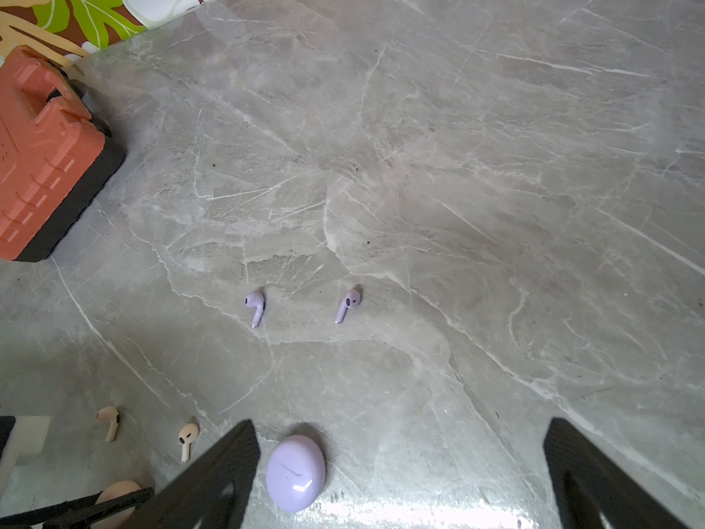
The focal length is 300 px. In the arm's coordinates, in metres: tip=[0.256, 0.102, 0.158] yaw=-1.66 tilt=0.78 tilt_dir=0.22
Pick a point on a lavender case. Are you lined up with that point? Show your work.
Lavender case: at (295, 472)
Where the gripper would land if lowered straight down: (453, 390)
Gap right in the image: about -0.120 m
Gap up in the image: about -0.058 m
Image right, in the arm's axes = (cos(yaw), sin(yaw)) = (cos(-1.66), sin(-1.66)) = (-0.089, -0.996)
Image up, in the arm's axes = (-sin(yaw), cos(yaw)) = (0.996, -0.089)
Move = gap right * image right + gap up * image up = -0.120 * (-0.089, -0.996) + (-0.058) * (0.996, -0.089) = (-0.047, 0.125) m
Target = tip + move = (0.256, 0.102) + (-0.047, 0.125) = (0.209, 0.227) m
Length of the move = sqrt((-0.047)^2 + 0.125^2) = 0.134 m
Lined up (within 0.02 m)? 0.134 >= 0.02, so no
